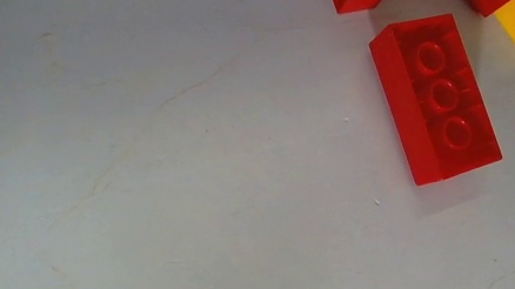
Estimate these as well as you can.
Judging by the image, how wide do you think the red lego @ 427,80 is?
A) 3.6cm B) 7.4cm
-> A
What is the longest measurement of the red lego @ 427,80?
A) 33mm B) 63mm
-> B
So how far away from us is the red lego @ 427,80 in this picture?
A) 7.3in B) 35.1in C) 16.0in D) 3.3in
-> A
